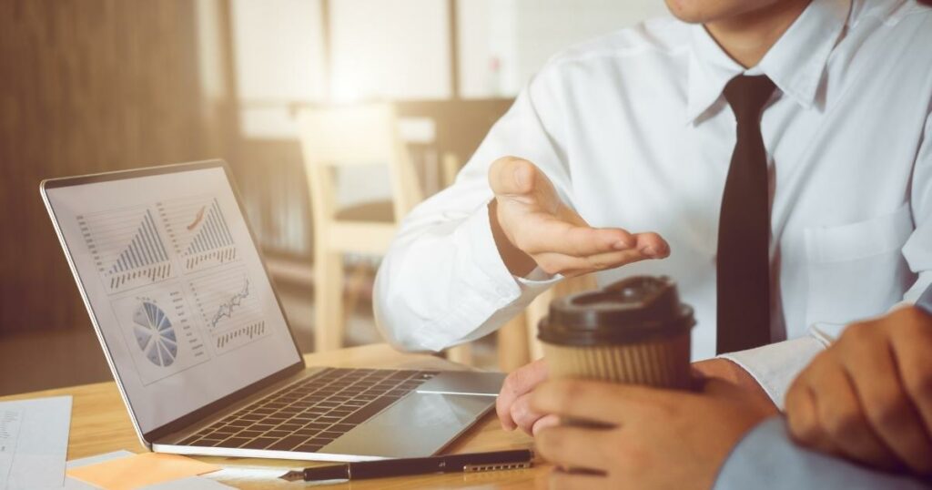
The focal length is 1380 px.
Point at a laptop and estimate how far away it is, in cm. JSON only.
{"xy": [231, 332], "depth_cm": 113.9}
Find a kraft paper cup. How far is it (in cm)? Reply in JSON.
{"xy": [622, 334], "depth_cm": 68.9}
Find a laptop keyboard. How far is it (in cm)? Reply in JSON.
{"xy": [310, 411], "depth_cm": 107.0}
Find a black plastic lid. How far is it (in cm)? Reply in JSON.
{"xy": [618, 314], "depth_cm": 68.4}
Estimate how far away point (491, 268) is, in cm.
124.2
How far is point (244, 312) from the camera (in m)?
1.162
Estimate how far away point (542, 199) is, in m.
1.084
